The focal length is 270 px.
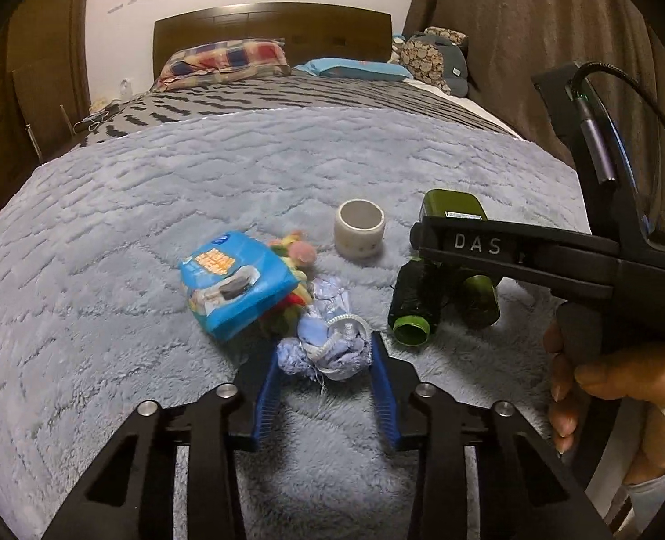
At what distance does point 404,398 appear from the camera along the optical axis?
7.6 centimetres

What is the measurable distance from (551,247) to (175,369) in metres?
0.164

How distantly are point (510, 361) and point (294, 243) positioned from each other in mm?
146

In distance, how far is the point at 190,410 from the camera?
0.228ft

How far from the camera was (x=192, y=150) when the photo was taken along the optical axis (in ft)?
0.987

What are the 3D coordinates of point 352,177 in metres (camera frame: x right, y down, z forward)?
(0.020, -0.093, 0.259)

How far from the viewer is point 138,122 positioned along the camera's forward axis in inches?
21.34

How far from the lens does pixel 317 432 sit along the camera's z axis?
0.101 m

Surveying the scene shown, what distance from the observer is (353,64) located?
1.056 meters

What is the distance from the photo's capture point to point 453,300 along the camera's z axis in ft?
0.505

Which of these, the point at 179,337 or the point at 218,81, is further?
the point at 218,81

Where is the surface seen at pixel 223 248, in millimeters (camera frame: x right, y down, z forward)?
(-52, -10, 121)

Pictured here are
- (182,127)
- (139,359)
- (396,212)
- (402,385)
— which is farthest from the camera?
(182,127)

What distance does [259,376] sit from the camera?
0.086m

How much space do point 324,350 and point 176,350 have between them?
0.079 m

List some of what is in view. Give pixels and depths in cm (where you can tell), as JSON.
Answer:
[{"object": "white tape roll", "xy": [359, 228], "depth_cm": 17.1}, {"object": "blue snack packet", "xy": [234, 284], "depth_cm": 10.2}, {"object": "clear lid", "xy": [327, 344]}]

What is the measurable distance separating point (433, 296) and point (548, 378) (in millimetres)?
96
